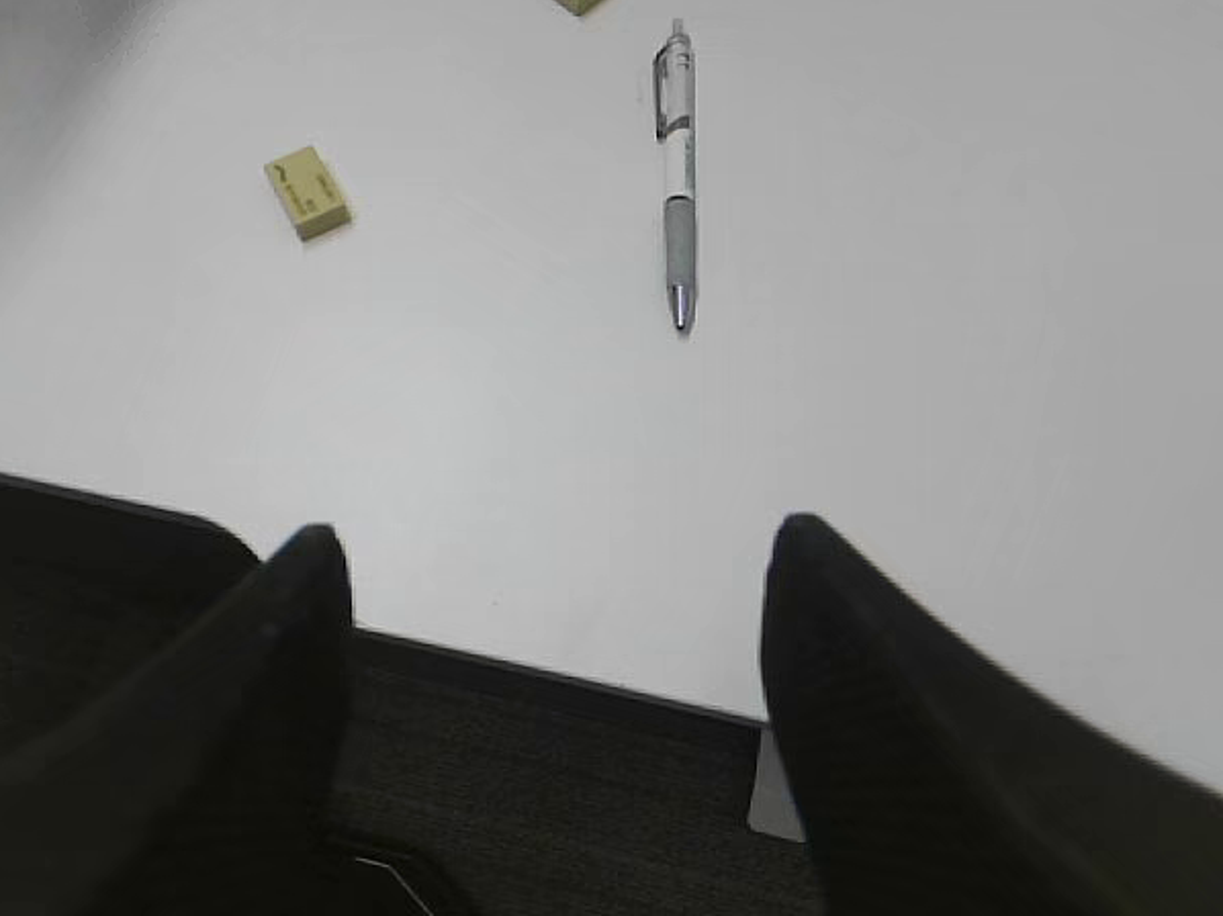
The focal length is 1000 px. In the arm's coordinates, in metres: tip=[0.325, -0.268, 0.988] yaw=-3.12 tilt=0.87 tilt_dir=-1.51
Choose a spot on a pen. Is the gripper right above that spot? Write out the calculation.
Pen: pixel (675, 62)
Where the gripper would land: (597, 836)
Offset right in the picture ≈ 0.042 m
Offset up in the picture ≈ 0.269 m
Picture right, in the arm's axes = (cos(yaw), sin(yaw)) = (cos(-3.12), sin(-3.12)) = (-1.000, -0.022)
Picture up, in the arm's axes = (-sin(yaw), cos(yaw)) = (0.022, -1.000)
Move = offset right × picture right + offset up × picture up = 0.042 × (-1.000, -0.022) + 0.269 × (0.022, -1.000) = (-0.036, -0.270) m
New position = tip + move = (0.325, -0.268) + (-0.036, -0.270) = (0.289, -0.538) m
Length of the move = √((-0.036)² + (-0.270)²) = 0.272 m
Lined up (within 0.02 m)? 0.272 ≥ 0.02, so no
